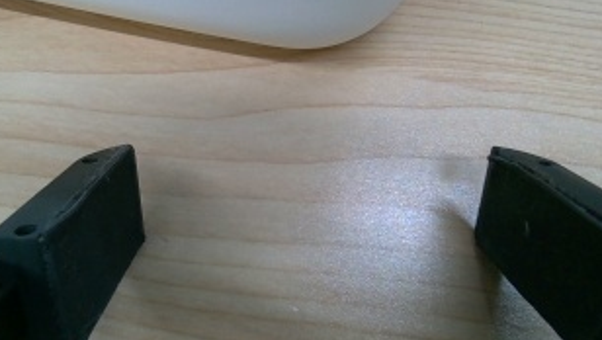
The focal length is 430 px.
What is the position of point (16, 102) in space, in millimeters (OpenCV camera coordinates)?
(-79, -19, 112)

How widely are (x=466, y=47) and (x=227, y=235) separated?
0.090 m

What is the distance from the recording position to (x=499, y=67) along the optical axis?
0.416 feet

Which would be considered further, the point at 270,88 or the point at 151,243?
the point at 270,88

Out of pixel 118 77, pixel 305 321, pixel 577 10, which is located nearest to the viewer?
pixel 305 321

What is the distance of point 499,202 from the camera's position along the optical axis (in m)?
0.086

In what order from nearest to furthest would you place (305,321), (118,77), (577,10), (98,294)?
(98,294), (305,321), (118,77), (577,10)

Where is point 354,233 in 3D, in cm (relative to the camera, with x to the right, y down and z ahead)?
(1.3, 1.5, 10.2)

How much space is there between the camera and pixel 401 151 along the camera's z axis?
0.370ft

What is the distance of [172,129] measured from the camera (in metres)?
0.111

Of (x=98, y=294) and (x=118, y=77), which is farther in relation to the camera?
(x=118, y=77)

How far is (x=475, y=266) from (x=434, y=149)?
0.031 m

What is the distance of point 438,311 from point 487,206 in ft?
0.085

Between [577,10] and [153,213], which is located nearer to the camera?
[153,213]

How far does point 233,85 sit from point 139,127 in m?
0.028

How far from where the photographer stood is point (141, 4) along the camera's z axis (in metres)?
0.102

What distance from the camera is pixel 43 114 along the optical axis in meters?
0.111

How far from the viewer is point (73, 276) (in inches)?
2.47

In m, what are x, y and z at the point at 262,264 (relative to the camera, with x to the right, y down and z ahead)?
(-0.009, 0.022, 0.098)

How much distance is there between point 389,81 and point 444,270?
54mm

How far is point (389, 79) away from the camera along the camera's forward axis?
122mm

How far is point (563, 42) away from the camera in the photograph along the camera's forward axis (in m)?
0.133

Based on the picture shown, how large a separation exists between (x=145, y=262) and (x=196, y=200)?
19 millimetres
